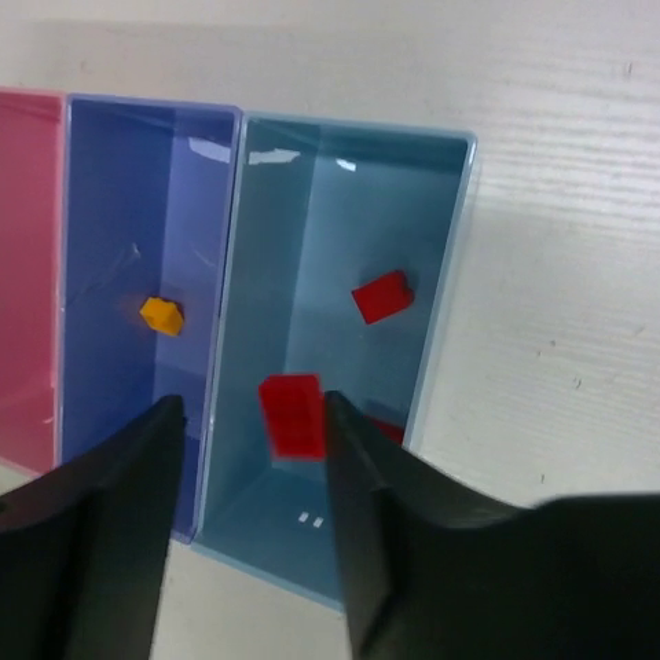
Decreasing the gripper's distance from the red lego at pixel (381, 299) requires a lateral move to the right.
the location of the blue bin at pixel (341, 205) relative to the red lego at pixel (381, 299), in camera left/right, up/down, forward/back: 1.4cm left, 4.2cm up and 1.4cm forward
